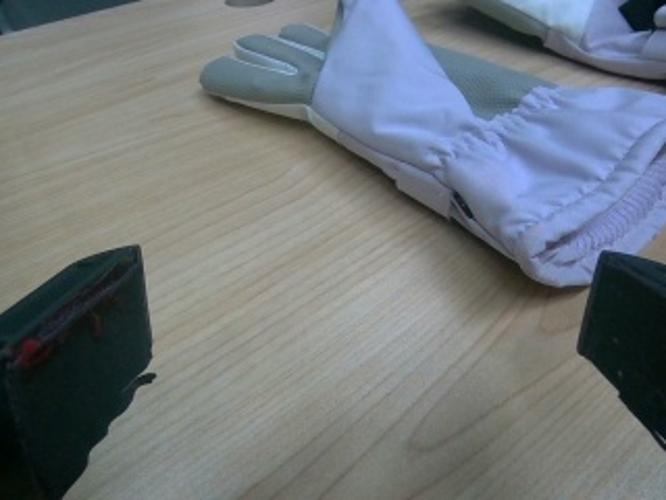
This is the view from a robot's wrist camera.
Prompt: depth of the point at 82,176 relative to the point at 440,380, how much more
Measure in cm. Answer in JSON.
Response: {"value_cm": 8.6}

Prompt: How far away from the viewer does the point at 373,319 sit? Measure in cm. Answer in JSON.
Response: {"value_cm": 15.2}

Prompt: how far between the point at 150,140 and the point at 637,415
Measure in cm. Answer in JSON.
Response: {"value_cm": 24.0}

Prompt: Tell me which of the point at 637,415 and the point at 577,288 is more distant from the lens. Answer in JSON.
Response: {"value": "point at 577,288"}

